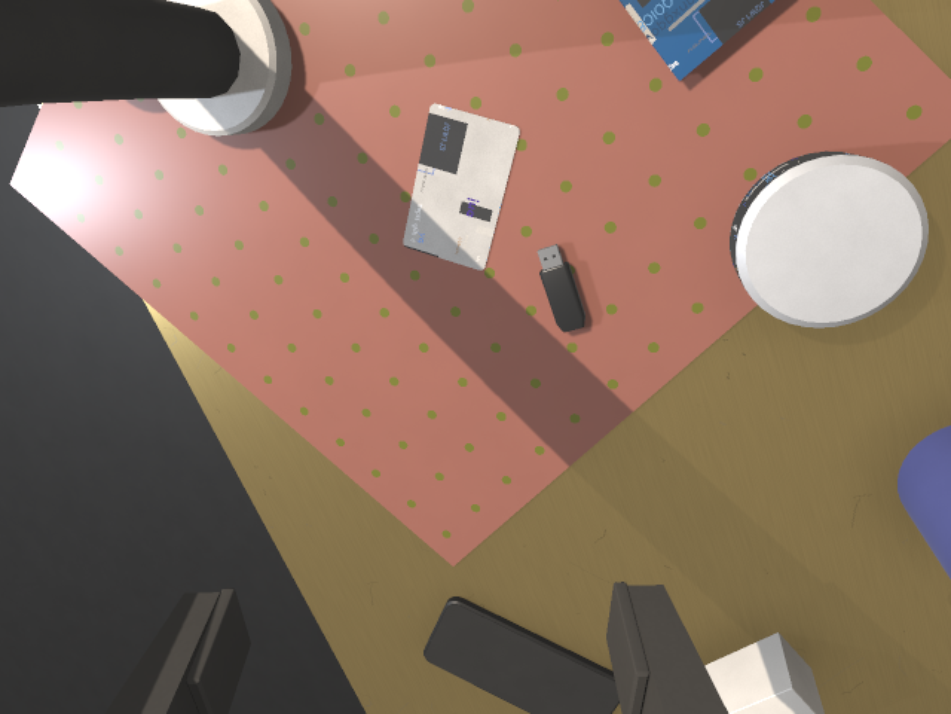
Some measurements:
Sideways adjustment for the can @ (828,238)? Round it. Right by 18 centimeters
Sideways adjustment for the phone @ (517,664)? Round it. Right by 4 centimeters
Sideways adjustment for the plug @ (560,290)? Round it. Right by 6 centimeters
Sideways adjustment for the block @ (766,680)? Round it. Right by 20 centimeters
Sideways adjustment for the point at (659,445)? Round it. Right by 13 centimeters
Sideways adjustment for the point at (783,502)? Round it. Right by 20 centimeters
